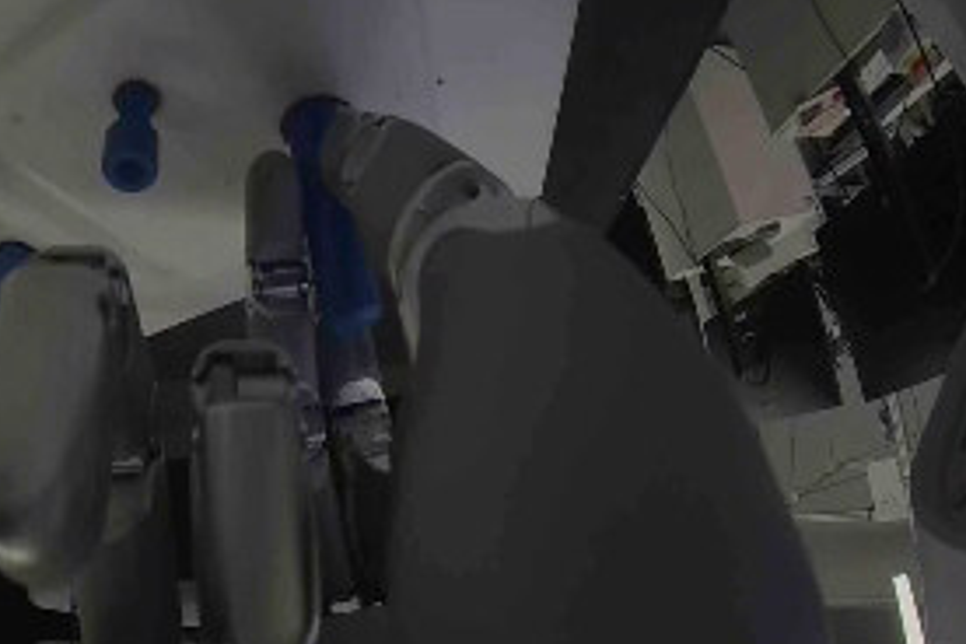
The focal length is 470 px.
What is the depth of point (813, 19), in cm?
66.5
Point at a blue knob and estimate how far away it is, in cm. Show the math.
Position in the image: (131, 148)
Opposite edges: (128, 191), (133, 82)
Size in pixels = sqrt((133 - 128)^2 + (191 - 82)^2) = 109 px
Real size ≈ 2.2 cm
Distance from the camera = focal length * real size / size in pixels = 470 * 2.2 / 109 = 9.5 cm
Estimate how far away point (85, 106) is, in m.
0.094
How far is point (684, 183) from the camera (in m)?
1.400
